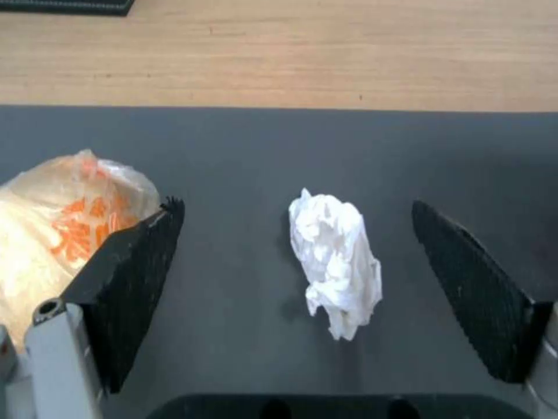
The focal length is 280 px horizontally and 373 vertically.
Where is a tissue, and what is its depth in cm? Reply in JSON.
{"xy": [336, 262], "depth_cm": 13.8}
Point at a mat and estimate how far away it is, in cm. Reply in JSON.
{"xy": [244, 151], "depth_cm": 22.5}
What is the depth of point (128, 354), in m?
0.082
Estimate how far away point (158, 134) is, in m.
0.230
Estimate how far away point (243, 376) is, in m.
0.144
